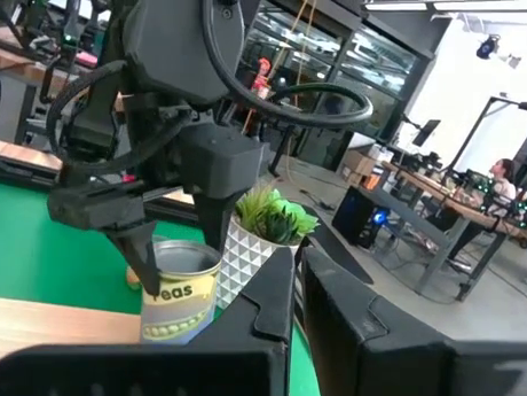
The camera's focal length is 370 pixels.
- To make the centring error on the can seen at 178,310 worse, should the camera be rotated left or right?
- Right
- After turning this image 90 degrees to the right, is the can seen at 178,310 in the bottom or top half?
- Top
